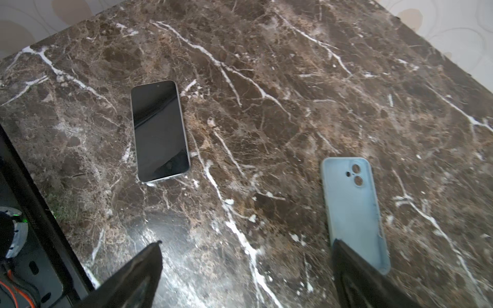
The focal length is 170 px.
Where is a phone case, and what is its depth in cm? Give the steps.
Pixel: (350, 195)
Edges: (327, 221), (379, 211)
Apparent span = sqrt((379 - 327)^2 + (221 - 211)^2) = 53 px
True span: about 8.1 cm
Depth = focal length * true span / apparent span = 170 * 8.1 / 53 = 26.0 cm
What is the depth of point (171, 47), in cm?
31.1
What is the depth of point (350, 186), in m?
0.26
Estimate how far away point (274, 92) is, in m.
0.30
